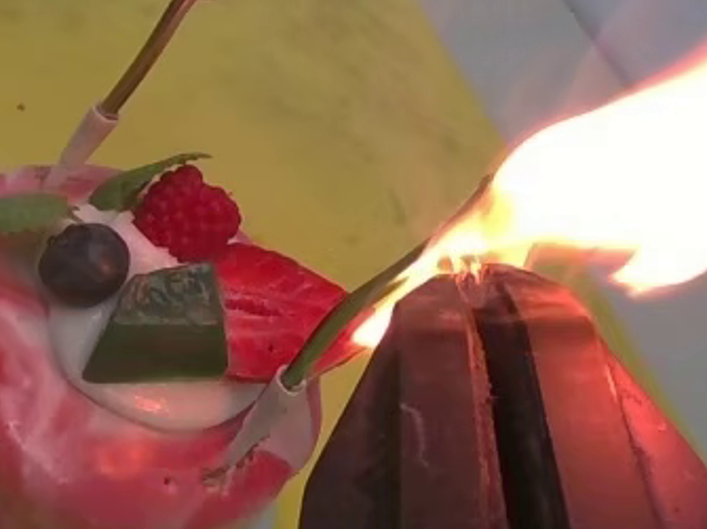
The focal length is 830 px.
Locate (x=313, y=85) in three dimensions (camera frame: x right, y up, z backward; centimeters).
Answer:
(-1.8, 8.2, -37.0)

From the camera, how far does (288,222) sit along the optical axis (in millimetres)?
306

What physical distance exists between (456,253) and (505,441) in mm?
42

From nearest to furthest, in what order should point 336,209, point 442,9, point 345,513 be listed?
point 345,513, point 336,209, point 442,9

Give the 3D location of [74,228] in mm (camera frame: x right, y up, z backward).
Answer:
(-49, 7, -147)

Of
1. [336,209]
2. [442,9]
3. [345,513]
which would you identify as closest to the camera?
[345,513]

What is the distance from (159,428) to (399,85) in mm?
304

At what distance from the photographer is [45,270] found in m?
0.144

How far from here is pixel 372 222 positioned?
0.336 meters

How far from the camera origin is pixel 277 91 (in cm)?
35.2

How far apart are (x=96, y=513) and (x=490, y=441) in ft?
0.308

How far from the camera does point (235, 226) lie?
0.162 m

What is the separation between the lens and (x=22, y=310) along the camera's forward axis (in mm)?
144

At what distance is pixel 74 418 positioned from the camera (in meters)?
0.139

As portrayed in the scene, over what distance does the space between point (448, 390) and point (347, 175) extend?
0.278 metres

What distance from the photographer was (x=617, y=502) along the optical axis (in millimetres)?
63

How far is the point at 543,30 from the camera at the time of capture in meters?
0.620

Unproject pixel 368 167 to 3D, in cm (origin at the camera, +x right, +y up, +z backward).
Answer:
(0.6, 4.3, -35.8)

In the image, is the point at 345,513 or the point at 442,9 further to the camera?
the point at 442,9

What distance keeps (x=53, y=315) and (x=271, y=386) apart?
39mm

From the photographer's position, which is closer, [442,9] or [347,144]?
[347,144]

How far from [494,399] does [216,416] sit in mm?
84
